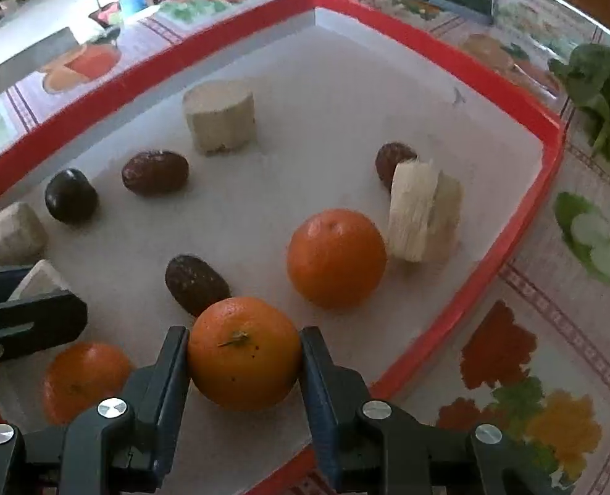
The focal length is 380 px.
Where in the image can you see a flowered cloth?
(551, 413)

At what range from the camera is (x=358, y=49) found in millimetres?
231

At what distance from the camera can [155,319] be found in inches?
5.47

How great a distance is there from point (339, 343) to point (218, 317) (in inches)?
2.09

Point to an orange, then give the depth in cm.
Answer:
(244, 353), 9.8 cm

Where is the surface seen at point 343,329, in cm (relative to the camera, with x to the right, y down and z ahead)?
(1.5, 3.1, 14.0)

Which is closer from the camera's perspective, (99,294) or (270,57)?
(99,294)

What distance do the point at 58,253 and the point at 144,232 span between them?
0.148 ft

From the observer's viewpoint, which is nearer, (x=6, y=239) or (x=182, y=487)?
(x=182, y=487)

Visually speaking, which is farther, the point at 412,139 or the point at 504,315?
the point at 412,139

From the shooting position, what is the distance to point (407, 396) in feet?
0.427

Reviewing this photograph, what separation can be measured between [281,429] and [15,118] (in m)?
0.257

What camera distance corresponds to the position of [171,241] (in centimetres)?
15.6

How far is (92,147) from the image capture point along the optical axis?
7.25 inches

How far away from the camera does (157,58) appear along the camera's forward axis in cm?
18.9

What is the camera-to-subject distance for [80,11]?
1.879m

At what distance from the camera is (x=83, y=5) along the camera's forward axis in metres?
1.934

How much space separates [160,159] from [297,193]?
0.064m

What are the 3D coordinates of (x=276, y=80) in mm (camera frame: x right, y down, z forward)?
(-15, -100, 212)
